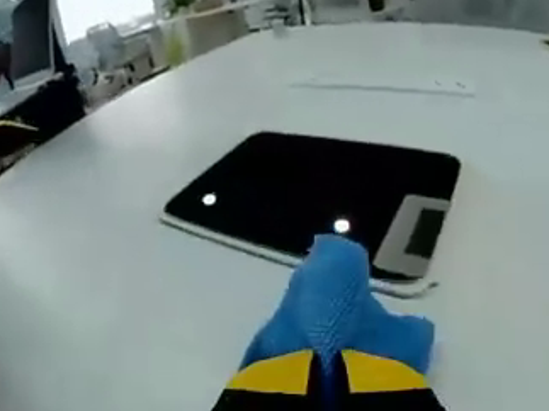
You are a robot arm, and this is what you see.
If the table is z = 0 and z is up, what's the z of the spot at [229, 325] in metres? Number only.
0.000
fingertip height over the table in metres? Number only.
0.051
